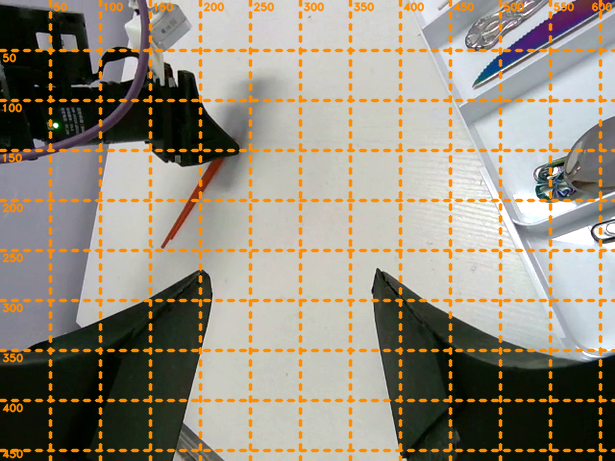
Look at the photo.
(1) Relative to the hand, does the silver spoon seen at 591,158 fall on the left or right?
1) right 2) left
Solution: 1
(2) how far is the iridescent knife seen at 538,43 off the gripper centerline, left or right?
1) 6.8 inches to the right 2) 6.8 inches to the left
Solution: 1
